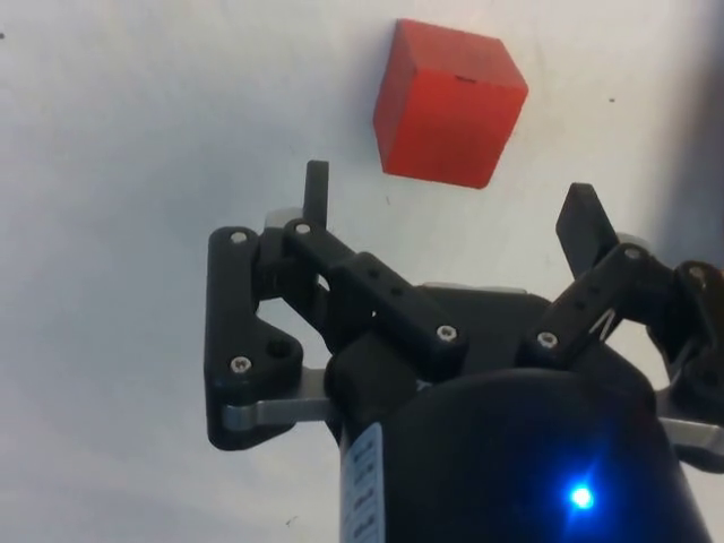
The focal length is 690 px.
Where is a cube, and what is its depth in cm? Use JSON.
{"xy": [449, 102], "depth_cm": 27.5}
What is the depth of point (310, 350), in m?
0.435
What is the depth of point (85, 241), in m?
0.367
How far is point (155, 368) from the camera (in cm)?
43.5
